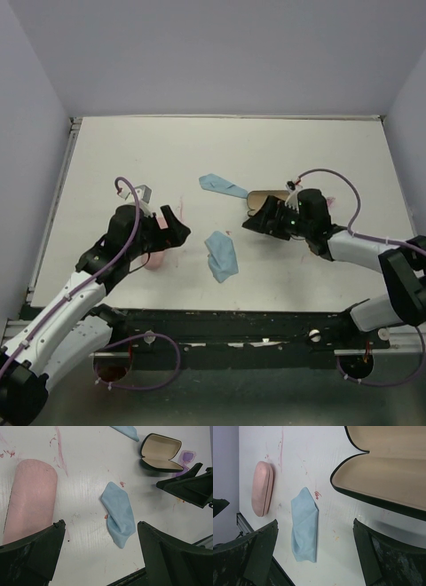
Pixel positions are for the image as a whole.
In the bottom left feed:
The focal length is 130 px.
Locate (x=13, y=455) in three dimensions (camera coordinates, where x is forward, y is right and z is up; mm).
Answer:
(210, -153, 85)

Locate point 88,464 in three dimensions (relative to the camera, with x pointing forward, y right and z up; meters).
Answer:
(0.280, -0.041, 0.092)

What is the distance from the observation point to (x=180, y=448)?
1.563 ft

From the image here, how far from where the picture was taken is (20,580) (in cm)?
7.4

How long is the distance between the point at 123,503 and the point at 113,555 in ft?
0.418

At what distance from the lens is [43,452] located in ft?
0.765

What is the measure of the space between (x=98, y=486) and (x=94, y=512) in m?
0.059

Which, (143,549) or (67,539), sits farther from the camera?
(67,539)

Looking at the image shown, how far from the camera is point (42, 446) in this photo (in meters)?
0.233

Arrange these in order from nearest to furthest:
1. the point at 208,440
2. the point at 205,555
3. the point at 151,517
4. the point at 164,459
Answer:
the point at 205,555, the point at 151,517, the point at 164,459, the point at 208,440

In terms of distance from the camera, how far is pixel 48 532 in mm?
107

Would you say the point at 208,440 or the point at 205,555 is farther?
the point at 208,440

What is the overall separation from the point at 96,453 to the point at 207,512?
0.580 metres

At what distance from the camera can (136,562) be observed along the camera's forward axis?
348mm

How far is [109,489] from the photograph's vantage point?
305 mm

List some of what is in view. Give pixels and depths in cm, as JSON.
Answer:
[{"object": "purple sunglasses", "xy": [187, 458], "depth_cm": 45.5}, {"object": "open black case", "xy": [161, 451], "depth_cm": 38.9}, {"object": "pink case", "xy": [32, 496], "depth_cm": 19.0}]

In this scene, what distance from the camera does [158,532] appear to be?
0.106 meters

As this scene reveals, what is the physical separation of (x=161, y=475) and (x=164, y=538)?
1.214ft
